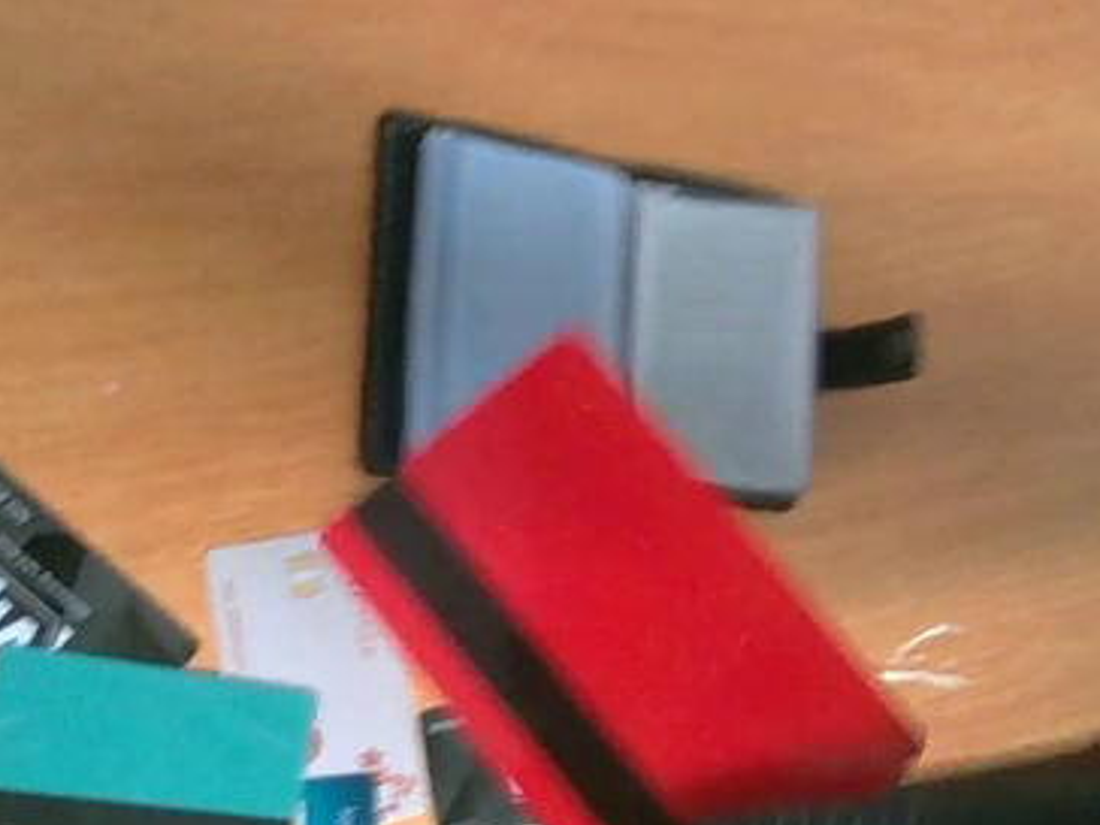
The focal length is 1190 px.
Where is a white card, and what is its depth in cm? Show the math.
Pixel: (288, 617)
Edge pixels: (228, 549), (425, 809)
Size in the image = √((425 - 228)² + (809 - 549)²) = 326 px
Actual size ≈ 9.5 cm
Distance = focal length · actual size / size in the image = 1190 · 9.5 / 326 = 34.7 cm
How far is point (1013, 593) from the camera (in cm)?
45.8
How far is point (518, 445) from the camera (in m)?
0.182
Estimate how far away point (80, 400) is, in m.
0.298
